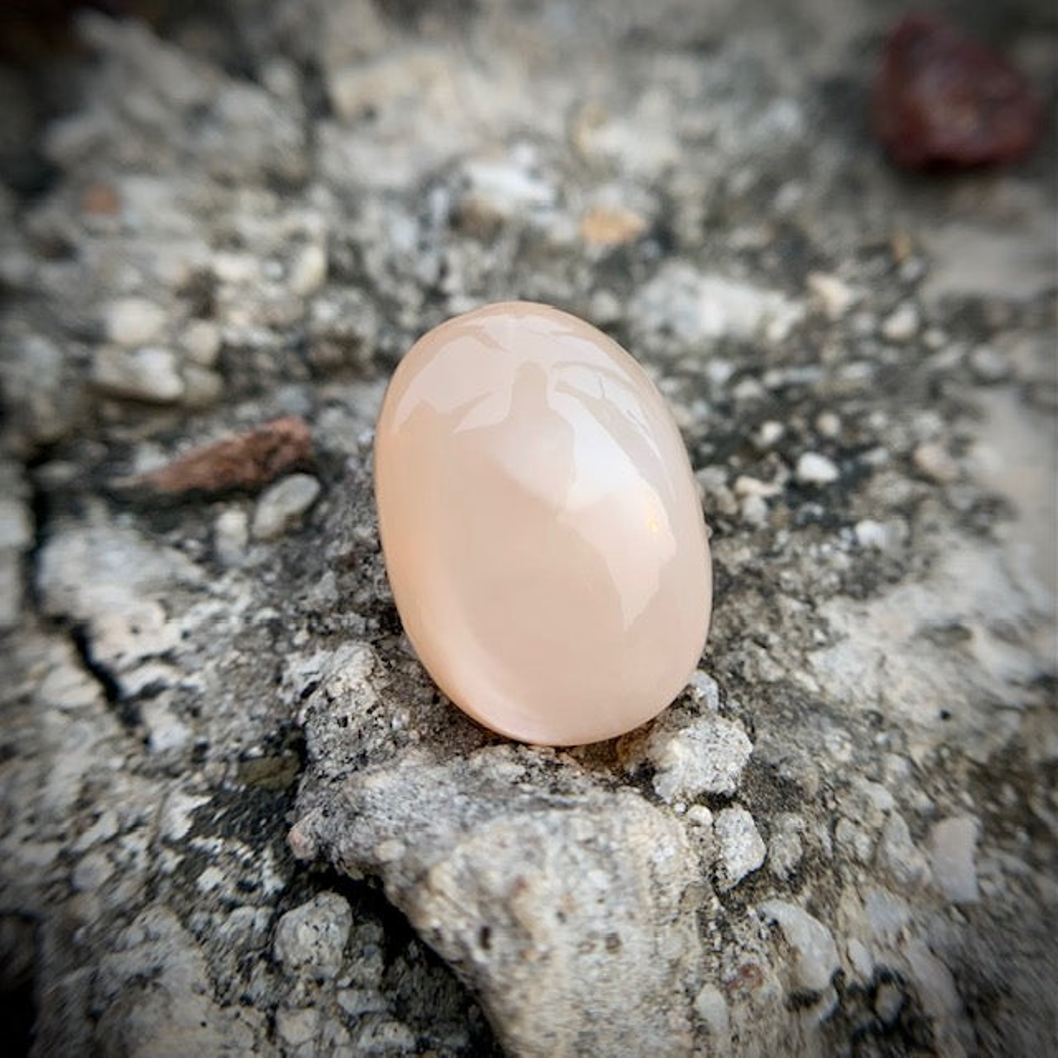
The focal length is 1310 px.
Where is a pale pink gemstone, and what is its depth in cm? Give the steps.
Position in the image: (541, 526)
Edges: (478, 311), (600, 738)
Span in pixels = √((600 - 478)² + (738 - 311)²) = 444 px
Actual span ≈ 1.7 cm
Depth = focal length · actual span / span in pixels = 1310 · 1.7 / 444 = 5.0 cm
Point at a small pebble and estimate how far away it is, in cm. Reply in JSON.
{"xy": [951, 100], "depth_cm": 7.1}
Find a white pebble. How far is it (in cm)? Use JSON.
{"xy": [698, 757], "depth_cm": 5.1}
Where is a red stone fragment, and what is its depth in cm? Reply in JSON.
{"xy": [233, 462], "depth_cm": 6.0}
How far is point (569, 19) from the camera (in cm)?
7.7
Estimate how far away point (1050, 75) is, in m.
0.075
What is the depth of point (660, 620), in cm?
5.0
